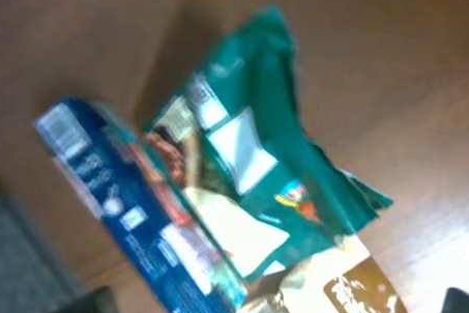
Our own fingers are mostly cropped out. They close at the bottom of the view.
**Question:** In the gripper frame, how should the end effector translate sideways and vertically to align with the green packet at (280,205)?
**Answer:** left: 0.002 meters, then down: 0.068 meters

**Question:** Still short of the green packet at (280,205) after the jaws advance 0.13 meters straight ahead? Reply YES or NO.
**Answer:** YES

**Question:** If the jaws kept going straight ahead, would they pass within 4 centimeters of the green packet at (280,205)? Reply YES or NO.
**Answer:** NO

